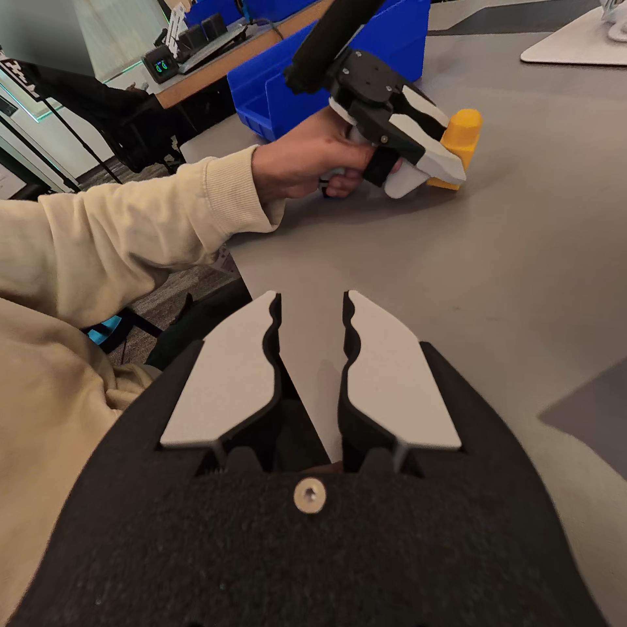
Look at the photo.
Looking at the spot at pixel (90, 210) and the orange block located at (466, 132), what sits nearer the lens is the orange block located at (466, 132).
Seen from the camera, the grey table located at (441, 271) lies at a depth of 0.219 metres.
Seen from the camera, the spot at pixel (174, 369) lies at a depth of 0.081 metres.
